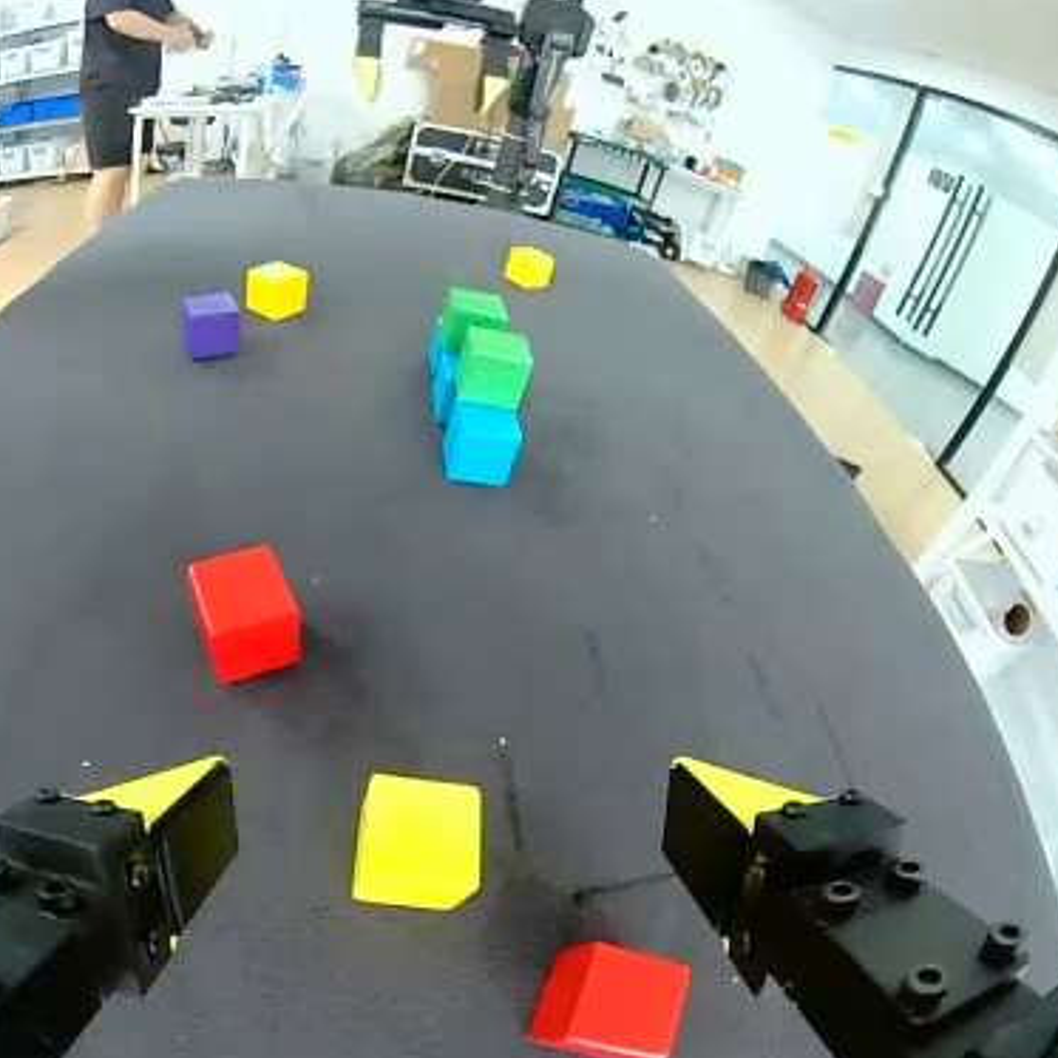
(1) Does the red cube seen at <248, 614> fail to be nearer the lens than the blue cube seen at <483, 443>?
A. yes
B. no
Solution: B
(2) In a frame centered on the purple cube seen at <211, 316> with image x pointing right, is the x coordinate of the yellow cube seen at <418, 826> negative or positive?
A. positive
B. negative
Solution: A
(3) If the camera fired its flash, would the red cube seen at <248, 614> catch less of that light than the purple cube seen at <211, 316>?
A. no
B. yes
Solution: A
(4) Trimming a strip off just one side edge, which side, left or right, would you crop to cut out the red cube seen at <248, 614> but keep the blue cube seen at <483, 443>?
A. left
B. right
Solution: A
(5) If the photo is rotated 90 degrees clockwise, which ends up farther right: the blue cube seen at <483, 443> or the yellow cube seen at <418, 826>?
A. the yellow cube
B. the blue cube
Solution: B
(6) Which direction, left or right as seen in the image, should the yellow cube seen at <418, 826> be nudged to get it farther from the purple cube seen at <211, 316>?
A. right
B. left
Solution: A
